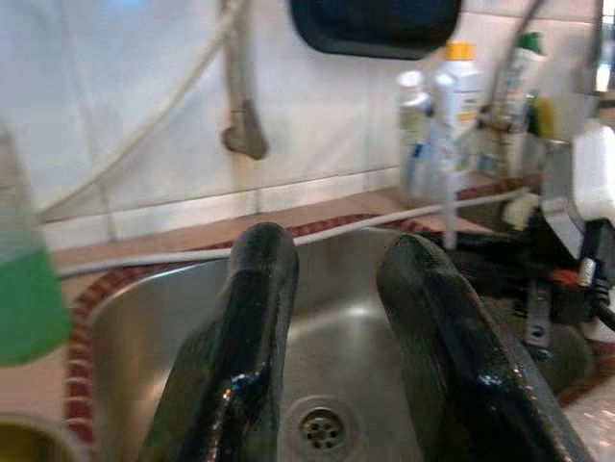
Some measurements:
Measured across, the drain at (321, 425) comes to 0.047 m.
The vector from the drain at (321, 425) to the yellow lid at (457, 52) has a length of 0.544 m.
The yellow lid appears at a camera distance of 0.571 m.
